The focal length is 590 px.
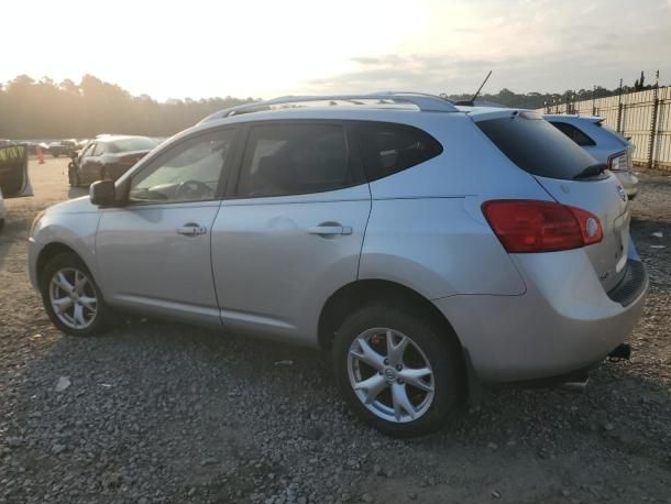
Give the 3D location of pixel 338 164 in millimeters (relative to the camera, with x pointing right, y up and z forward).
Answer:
(16, 494, 3350)

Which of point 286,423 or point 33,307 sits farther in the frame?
point 33,307

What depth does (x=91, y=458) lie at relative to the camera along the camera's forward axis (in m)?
3.13

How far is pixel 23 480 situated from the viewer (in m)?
2.95

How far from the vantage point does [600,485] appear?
273 cm

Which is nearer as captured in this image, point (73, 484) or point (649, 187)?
point (73, 484)

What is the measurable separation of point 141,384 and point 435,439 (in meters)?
2.00

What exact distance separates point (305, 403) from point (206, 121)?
6.66 ft

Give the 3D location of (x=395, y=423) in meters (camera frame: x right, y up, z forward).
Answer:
(0.32, -0.91, 3.16)

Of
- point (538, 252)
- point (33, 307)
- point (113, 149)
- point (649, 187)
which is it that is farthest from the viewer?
point (113, 149)

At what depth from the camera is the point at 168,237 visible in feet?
13.0

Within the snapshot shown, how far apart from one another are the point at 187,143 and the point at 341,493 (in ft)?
8.30

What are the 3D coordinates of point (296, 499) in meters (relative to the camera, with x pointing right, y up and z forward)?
(-0.18, -1.14, 2.74)

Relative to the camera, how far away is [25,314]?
5.55 meters

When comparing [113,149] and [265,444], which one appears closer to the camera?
[265,444]

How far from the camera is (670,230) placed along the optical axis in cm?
844

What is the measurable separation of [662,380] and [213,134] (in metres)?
3.31

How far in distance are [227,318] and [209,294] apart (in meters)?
0.20

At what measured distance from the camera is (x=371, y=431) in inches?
130

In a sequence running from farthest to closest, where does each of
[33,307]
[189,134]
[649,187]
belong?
[649,187] → [33,307] → [189,134]

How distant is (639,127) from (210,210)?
18.8 metres

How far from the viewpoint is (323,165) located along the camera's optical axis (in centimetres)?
341

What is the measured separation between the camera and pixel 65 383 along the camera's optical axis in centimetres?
402
